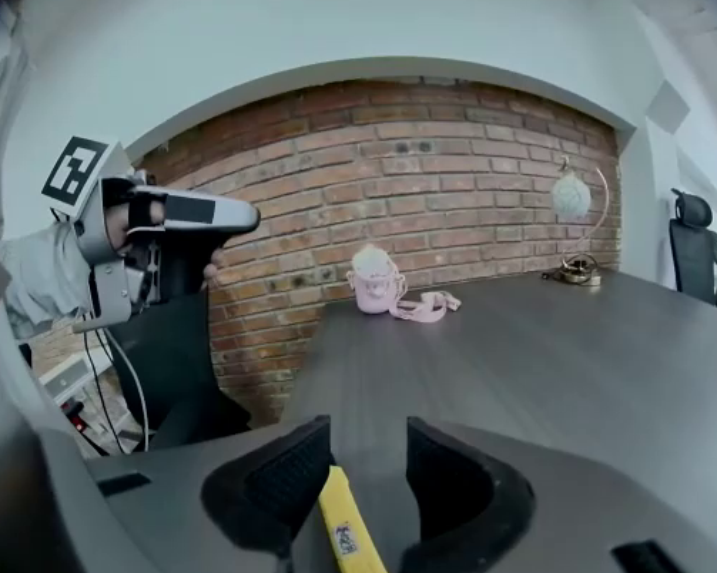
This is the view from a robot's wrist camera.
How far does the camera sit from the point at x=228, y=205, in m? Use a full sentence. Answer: Seen from the camera, the point at x=228, y=205 lies at a depth of 0.160 m.
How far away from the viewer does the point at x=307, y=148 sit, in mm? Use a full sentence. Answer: From where the picture was taken, the point at x=307, y=148 is about 593 mm away.
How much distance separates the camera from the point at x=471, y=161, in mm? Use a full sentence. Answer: Measured from the camera, the point at x=471, y=161 is 600 mm away.
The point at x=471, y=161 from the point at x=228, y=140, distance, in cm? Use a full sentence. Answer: The segment joining the point at x=471, y=161 and the point at x=228, y=140 has a length of 76.7 cm.
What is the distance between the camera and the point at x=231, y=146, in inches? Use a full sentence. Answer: Relative to the camera, the point at x=231, y=146 sits at a depth of 22.9 in.
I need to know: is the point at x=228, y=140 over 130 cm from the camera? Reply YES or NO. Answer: NO
